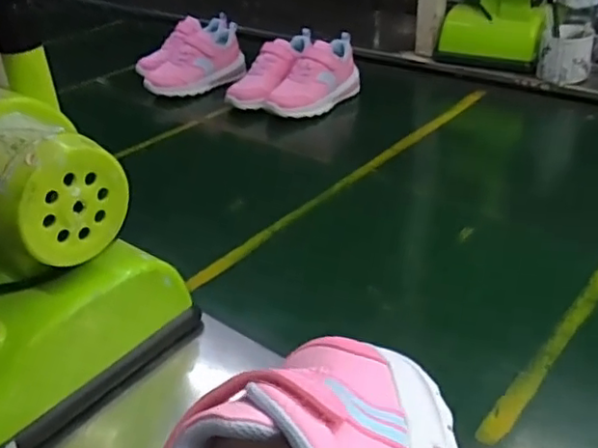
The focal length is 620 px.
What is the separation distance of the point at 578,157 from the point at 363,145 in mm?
421

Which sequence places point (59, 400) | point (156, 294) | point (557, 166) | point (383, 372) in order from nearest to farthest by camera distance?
point (383, 372)
point (59, 400)
point (156, 294)
point (557, 166)

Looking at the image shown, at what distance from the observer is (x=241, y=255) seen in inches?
28.80

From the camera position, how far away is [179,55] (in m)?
1.17

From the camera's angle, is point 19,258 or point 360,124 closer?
point 19,258

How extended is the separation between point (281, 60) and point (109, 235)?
66.3cm

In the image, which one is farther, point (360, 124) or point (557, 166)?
point (360, 124)

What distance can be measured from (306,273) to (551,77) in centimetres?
59.5

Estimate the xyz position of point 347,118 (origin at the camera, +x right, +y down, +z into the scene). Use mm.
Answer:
(89, -192, 1135)

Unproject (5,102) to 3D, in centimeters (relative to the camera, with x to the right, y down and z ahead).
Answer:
(-23.6, -9.7, 50.1)

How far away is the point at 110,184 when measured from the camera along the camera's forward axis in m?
0.49

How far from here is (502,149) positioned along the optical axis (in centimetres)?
110.7

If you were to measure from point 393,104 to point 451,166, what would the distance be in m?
0.19

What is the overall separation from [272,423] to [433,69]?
1.10 metres

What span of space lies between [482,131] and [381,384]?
929mm

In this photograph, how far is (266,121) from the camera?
3.499ft

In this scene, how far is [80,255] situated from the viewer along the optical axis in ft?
1.62

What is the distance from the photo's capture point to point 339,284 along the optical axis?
0.75 metres

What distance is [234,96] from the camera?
106.8 cm

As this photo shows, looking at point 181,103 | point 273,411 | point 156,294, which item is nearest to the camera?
point 273,411

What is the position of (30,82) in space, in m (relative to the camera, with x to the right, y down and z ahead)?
(-0.224, -0.118, 0.520)

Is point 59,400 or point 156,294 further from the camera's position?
point 156,294

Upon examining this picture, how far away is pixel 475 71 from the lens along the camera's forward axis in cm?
115.7
